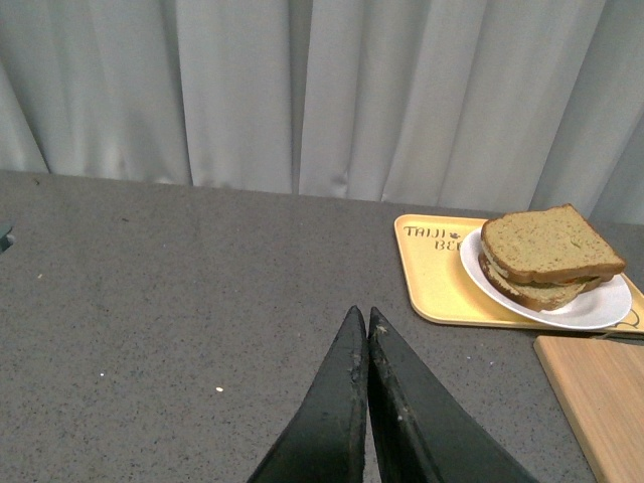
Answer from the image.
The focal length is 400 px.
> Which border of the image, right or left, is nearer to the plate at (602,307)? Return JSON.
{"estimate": "right"}
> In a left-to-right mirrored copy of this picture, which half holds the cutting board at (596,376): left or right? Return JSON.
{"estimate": "left"}
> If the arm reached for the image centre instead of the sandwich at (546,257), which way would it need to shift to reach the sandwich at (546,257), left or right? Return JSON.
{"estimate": "right"}
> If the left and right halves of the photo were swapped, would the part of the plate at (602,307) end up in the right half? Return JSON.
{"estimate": "no"}
